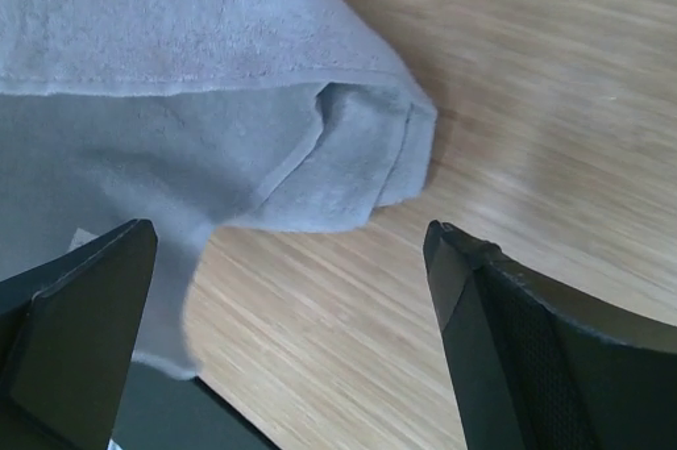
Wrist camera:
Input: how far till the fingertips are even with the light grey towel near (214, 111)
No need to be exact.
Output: 12 centimetres
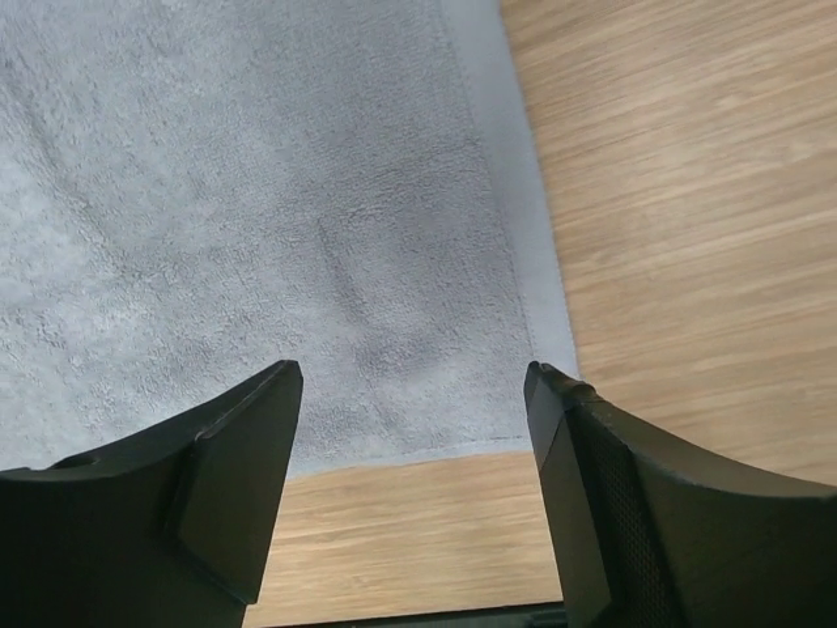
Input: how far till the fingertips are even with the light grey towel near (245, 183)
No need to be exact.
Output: 7 centimetres
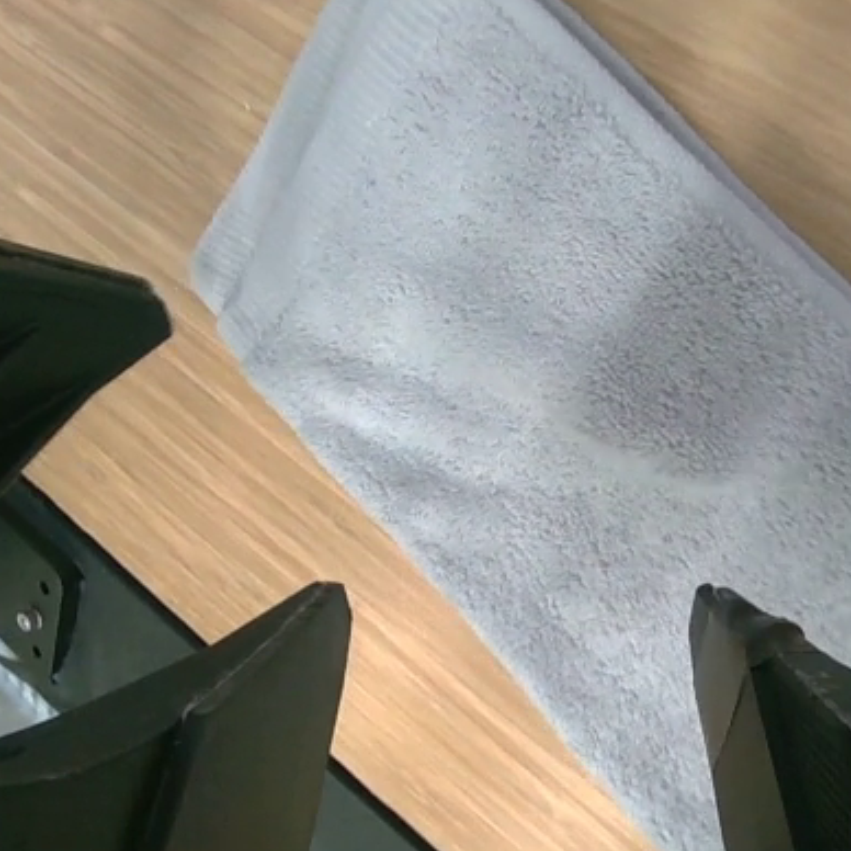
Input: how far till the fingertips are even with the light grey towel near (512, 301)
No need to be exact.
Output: 9 centimetres
